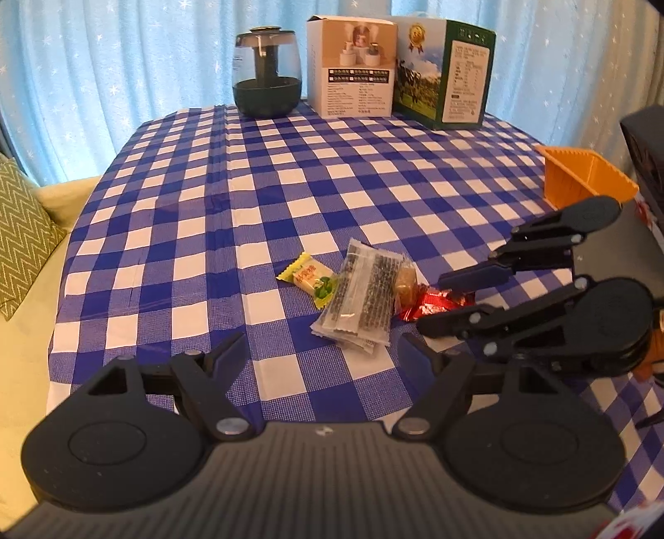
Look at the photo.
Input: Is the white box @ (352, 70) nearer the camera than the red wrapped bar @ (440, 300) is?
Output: No
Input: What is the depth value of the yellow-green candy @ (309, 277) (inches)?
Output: 8.7
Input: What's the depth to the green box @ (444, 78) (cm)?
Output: 41.5
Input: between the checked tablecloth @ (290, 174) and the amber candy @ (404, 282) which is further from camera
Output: checked tablecloth
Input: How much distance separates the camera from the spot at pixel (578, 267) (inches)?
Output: 4.9
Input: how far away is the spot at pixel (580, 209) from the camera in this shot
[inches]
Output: 6.1
